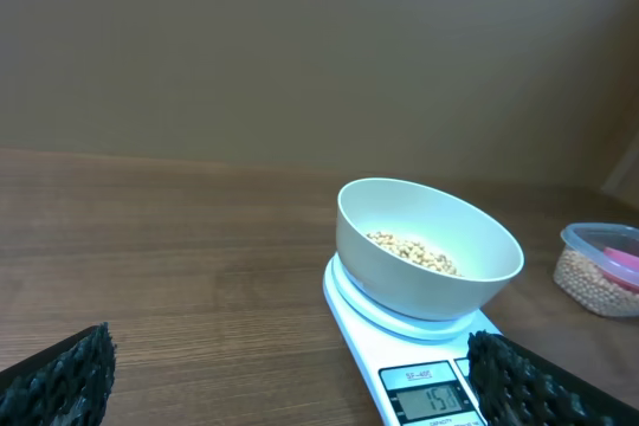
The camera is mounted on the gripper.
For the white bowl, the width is 0.14 metres.
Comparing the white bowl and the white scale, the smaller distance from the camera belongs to the white scale.
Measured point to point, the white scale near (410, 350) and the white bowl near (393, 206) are 0.16 metres apart.
